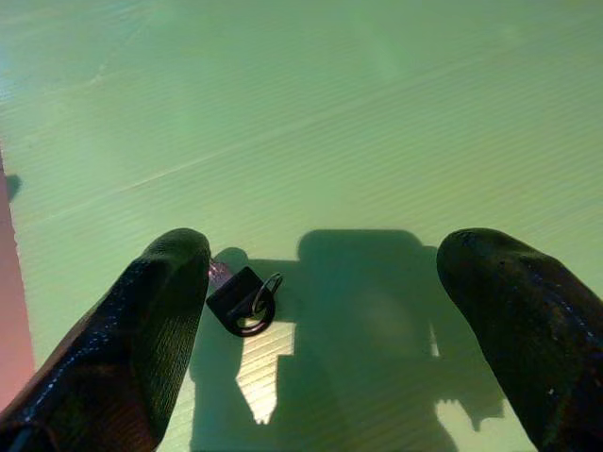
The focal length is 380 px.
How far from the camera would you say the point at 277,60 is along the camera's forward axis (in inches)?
6.99

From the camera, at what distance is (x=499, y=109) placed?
16.3 cm

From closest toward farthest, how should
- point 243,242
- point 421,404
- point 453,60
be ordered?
point 421,404, point 243,242, point 453,60

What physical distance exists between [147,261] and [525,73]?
0.589 feet

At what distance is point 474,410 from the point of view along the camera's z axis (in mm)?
117

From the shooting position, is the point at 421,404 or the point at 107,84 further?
the point at 107,84

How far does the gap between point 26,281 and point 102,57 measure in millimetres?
111

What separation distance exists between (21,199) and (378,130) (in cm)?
15.1

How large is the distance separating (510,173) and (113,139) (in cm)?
16.6

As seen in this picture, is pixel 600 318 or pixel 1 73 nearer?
pixel 600 318

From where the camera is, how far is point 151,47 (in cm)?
18.3

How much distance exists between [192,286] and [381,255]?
0.246ft

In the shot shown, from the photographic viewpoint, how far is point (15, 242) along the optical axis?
14.7cm

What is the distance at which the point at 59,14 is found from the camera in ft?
0.64

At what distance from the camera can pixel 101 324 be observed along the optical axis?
62 mm

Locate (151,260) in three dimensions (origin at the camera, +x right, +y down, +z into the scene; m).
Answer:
(-0.030, 0.007, 0.076)

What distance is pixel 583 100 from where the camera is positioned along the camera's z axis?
6.43 inches

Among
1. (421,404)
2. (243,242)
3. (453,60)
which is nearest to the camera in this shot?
(421,404)

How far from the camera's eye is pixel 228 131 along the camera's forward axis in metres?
0.16

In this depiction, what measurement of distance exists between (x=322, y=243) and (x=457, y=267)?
5.7 centimetres

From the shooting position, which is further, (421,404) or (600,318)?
(421,404)

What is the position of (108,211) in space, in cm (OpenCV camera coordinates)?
(-7.7, -0.6, 15.1)

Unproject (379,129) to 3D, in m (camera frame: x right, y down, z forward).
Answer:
(0.033, -0.041, 0.162)
